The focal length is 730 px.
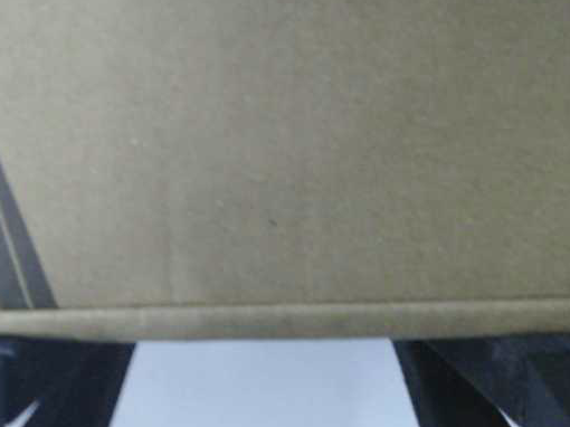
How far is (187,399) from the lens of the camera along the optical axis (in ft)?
0.92

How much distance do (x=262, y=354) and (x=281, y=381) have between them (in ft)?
0.04

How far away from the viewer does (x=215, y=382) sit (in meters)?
0.28

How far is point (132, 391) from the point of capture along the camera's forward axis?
0.28 m

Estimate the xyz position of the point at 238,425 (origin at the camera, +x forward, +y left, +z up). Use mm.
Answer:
(280, 18, -82)

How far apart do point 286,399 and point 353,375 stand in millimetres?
28

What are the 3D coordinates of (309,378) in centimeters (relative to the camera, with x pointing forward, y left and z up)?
(27.9, -0.9, -6.4)

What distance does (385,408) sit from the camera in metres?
0.28

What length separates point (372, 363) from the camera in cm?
27.9

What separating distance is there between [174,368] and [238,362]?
0.081 feet

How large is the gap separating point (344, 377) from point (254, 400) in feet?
0.12

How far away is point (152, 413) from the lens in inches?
11.00

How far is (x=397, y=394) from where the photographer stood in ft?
0.92

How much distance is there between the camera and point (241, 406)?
0.917 ft

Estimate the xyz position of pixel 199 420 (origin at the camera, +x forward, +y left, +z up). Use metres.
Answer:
(0.280, 0.033, -0.081)

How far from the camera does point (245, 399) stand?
0.917 ft
